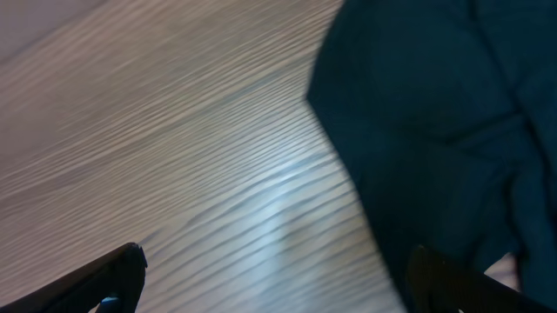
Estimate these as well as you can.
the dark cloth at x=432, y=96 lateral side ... Right.
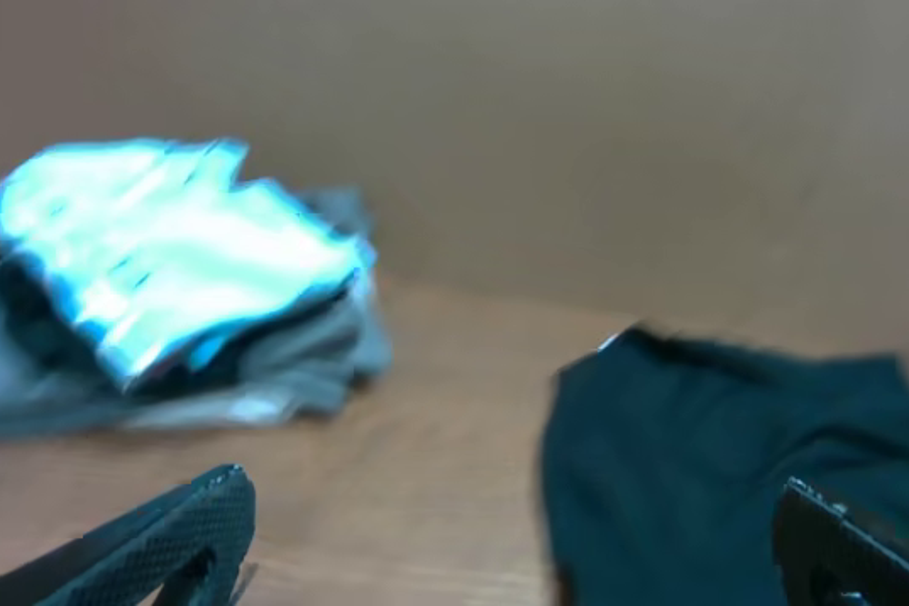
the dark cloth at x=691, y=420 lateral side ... Right.
